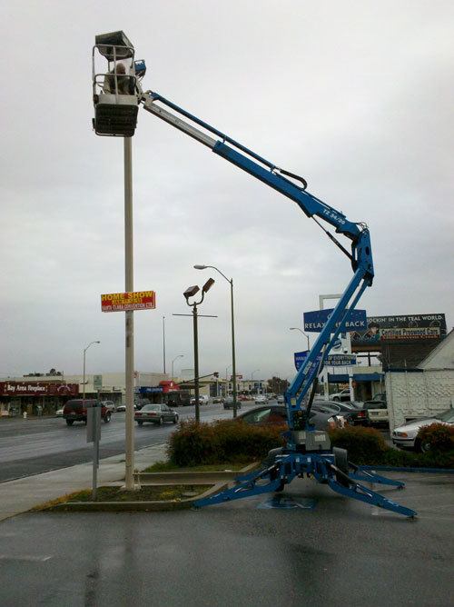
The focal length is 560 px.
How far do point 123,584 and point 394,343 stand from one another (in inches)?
2574

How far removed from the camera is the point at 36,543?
745cm

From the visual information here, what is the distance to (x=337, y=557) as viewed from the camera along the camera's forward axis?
20.8ft

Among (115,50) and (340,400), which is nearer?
(115,50)

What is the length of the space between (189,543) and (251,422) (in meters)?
10.0

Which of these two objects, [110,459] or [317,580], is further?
[110,459]

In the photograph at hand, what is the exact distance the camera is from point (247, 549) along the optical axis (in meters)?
6.79

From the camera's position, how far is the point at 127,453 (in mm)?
10505

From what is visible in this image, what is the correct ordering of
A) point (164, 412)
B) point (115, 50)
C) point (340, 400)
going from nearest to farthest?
1. point (115, 50)
2. point (164, 412)
3. point (340, 400)

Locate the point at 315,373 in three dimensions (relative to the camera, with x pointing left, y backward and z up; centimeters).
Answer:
(-162, -1030, -128)

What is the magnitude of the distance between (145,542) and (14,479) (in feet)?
27.7

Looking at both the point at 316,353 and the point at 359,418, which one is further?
the point at 359,418

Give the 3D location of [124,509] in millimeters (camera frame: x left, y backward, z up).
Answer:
(1700, -9341, -3425)

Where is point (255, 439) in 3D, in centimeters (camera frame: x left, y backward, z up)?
(-74, -1459, -353)

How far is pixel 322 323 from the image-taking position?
78.5 ft

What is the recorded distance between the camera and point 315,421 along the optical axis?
52.5 feet

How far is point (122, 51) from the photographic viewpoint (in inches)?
387

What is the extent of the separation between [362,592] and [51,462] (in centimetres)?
1492

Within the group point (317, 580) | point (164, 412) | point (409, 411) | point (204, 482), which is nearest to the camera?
point (317, 580)

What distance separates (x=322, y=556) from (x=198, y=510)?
3.26 meters

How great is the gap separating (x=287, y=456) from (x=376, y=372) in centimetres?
6343

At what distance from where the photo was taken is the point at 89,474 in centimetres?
1446

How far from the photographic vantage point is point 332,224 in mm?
10915
